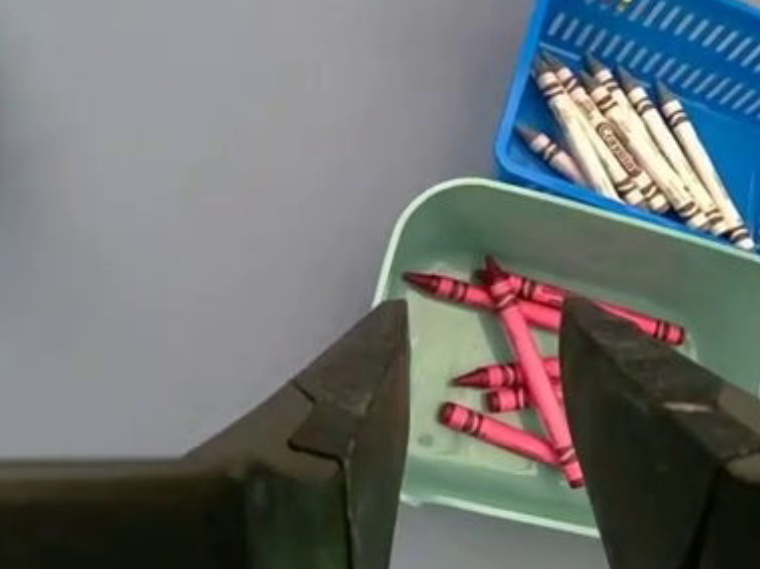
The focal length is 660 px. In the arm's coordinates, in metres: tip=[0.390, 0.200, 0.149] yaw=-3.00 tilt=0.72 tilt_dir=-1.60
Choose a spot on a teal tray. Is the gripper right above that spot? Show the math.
Teal tray: at (447, 250)
Spot straight below the gripper: (395, 412)
Gap right in the image ≈ 0.018 m
Gap up in the image ≈ 0.061 m
Image right, in the arm's axes = (cos(yaw), sin(yaw)) = (cos(-3.00), sin(-3.00)) = (-0.990, -0.141)
Image up, in the arm's axes = (-sin(yaw), cos(yaw)) = (0.141, -0.990)
Move = gap right * image right + gap up * image up = 0.018 * (-0.990, -0.141) + 0.061 * (0.141, -0.990) = (-0.009, -0.063) m
New position = tip + move = (0.390, 0.200) + (-0.009, -0.063) = (0.381, 0.137) m
Length of the move = sqrt((-0.009)^2 + (-0.063)^2) = 0.064 m
Lined up (within 0.02 m)? 0.064 >= 0.02, so no
